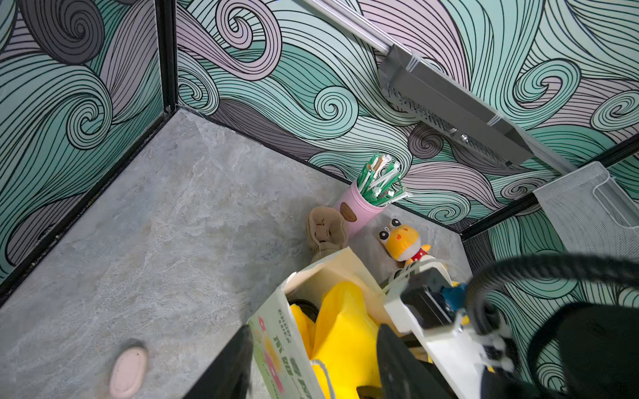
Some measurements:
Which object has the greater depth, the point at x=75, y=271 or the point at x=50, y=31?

the point at x=75, y=271

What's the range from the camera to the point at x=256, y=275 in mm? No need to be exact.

496 mm

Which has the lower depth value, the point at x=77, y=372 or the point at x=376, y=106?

the point at x=77, y=372

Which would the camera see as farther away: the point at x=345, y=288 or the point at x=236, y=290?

the point at x=236, y=290

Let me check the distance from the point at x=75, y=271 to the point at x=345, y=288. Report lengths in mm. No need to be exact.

445 mm

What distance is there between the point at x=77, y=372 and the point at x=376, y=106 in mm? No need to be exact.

783 mm

